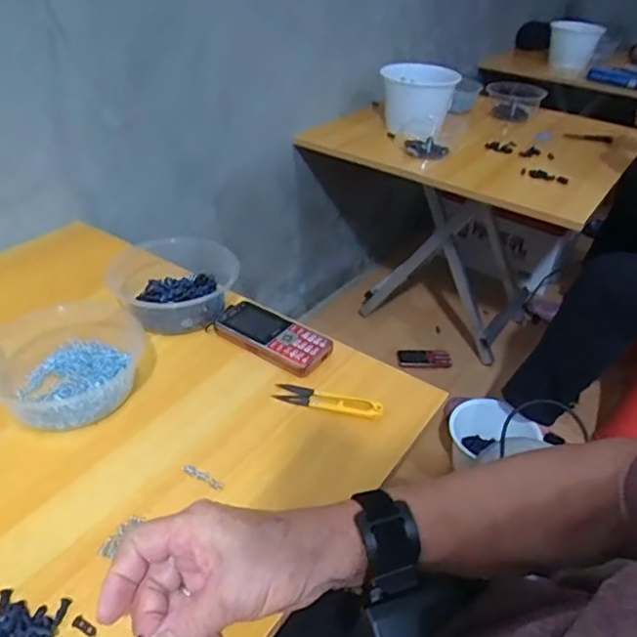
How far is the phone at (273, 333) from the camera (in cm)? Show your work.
Opposite edges: (223, 311), (322, 362)
Actual size across the view ≈ 12.1 cm
Apparent size = √((322 - 223)² + (362 - 311)²) = 111 px
Focal length ≈ 560 px
Depth = focal length · actual size / apparent size = 560 · 12.1 / 111 = 61.0 cm
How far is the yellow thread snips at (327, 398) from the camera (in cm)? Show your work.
Opposite edges: (277, 388), (383, 410)
Actual size across the view ≈ 10.5 cm
Apparent size = √((383 - 277)² + (410 - 388)²) = 108 px
Depth = focal length · actual size / apparent size = 560 · 10.5 / 108 = 54.4 cm
